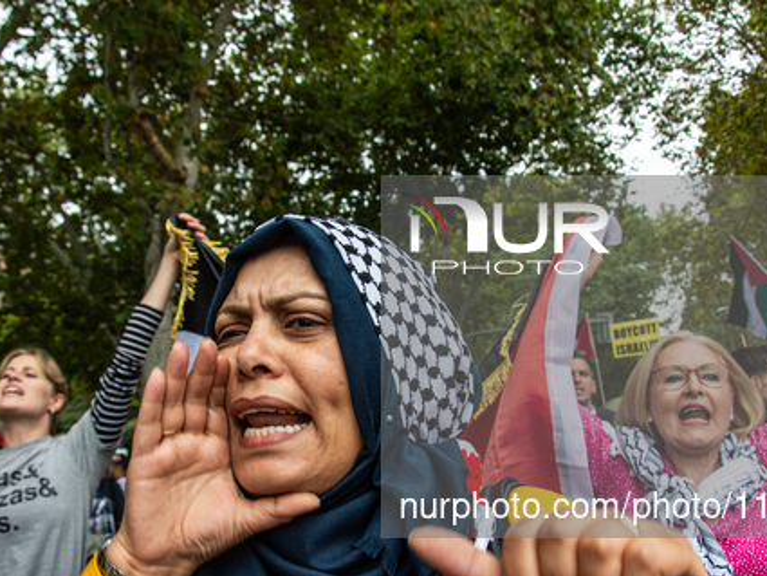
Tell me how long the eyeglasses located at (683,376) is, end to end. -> 0.4 ft
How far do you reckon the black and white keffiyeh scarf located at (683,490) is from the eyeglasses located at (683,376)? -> 0.7 ft
